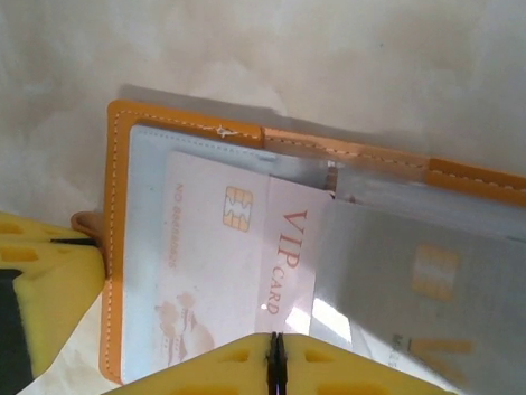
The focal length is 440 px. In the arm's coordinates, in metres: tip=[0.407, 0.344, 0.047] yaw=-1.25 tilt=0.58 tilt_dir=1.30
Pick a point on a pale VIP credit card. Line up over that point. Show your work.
Pale VIP credit card: at (209, 263)
Spot straight below the gripper: (313, 320)
Gap right in the picture ≈ -0.035 m
Gap up in the picture ≈ 0.009 m
Picture right, in the arm's axes = (cos(yaw), sin(yaw)) = (cos(-1.25), sin(-1.25)) = (0.315, -0.949)
Picture up, in the arm's axes = (-sin(yaw), cos(yaw)) = (0.949, 0.315)
Move = gap right × picture right + gap up × picture up = -0.035 × (0.315, -0.949) + 0.009 × (0.949, 0.315) = (-0.002, 0.036) m
Target = tip + move = (0.407, 0.344) + (-0.002, 0.036) = (0.405, 0.380) m
Length of the move = √((-0.002)² + 0.036²) = 0.036 m
Lined up before the move (within 0.02 m)? 0.036 ≥ 0.02, so no
